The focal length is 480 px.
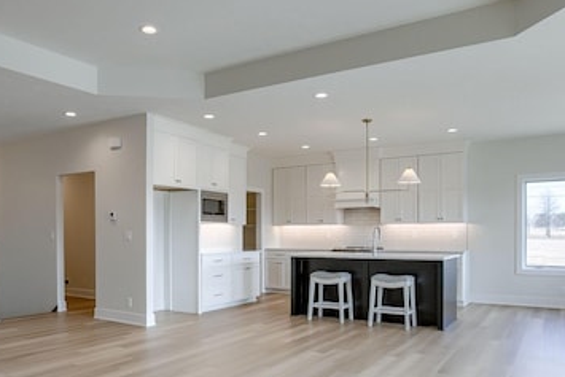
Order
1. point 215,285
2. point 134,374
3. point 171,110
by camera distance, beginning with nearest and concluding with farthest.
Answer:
point 134,374
point 171,110
point 215,285

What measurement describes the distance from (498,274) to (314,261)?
3.42m

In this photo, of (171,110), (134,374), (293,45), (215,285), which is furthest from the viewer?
(215,285)

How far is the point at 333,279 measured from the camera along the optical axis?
21.3 feet

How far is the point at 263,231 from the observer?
9.82m

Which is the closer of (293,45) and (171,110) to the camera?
(293,45)

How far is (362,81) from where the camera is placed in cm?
522

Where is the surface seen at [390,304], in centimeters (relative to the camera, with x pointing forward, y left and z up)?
(657, -148, -161)

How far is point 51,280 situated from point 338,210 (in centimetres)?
536

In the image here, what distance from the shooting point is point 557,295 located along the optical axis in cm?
778

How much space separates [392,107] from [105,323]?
4714 millimetres

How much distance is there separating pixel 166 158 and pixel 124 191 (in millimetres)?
740

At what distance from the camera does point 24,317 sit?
6.58m

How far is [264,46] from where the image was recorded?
503cm

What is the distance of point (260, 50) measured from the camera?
511 cm

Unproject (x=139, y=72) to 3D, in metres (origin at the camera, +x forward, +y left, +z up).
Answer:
(5.63, 1.65, 1.31)

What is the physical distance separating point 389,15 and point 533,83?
2067 mm

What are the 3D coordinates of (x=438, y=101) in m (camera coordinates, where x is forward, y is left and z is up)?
(6.03, -1.85, 1.02)

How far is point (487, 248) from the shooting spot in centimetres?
835

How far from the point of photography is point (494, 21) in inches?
167

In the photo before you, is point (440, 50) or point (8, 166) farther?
point (8, 166)

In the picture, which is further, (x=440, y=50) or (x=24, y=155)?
(x=24, y=155)

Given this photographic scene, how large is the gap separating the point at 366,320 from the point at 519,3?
4.11 metres
